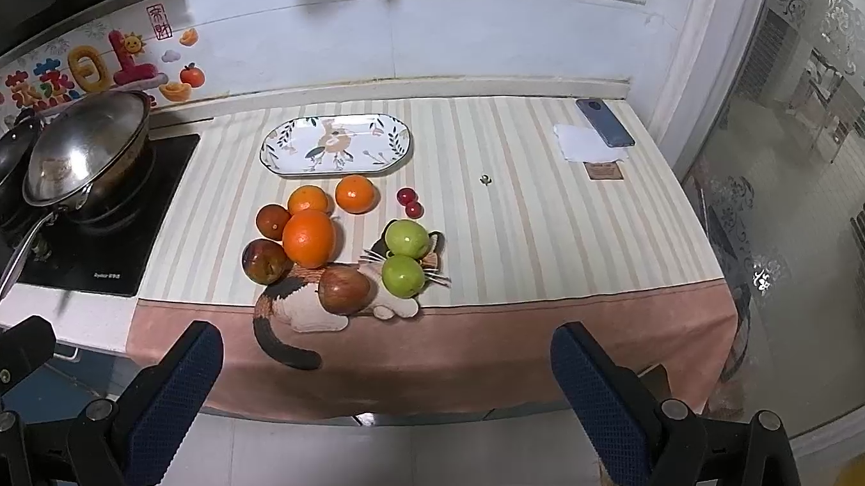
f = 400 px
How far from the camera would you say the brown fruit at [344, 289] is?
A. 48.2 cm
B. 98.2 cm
A
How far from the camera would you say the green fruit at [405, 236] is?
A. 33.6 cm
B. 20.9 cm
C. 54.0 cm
C
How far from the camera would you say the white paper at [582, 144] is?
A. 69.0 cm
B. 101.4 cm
A
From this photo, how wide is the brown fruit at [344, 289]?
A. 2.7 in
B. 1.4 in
A
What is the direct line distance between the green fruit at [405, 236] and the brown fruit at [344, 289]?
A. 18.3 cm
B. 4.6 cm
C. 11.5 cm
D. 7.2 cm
C
